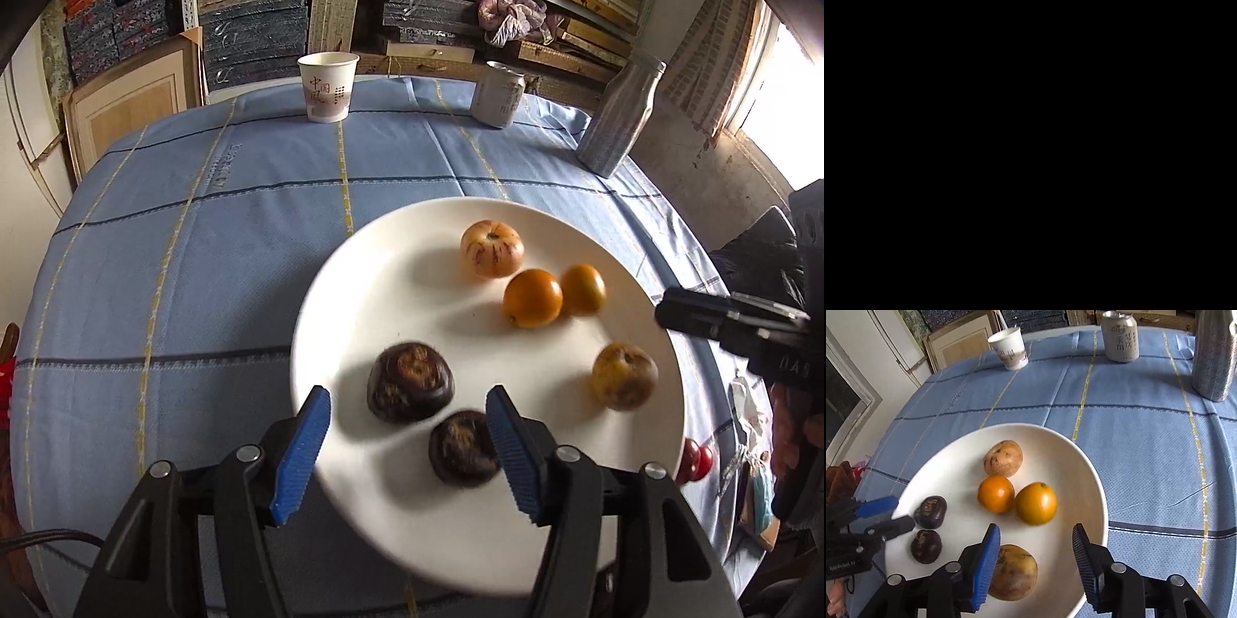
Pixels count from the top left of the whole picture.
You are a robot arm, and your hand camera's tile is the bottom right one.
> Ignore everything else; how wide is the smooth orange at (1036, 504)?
around 3.6 centimeters
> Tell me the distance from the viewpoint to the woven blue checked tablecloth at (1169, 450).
around 19.5 centimeters
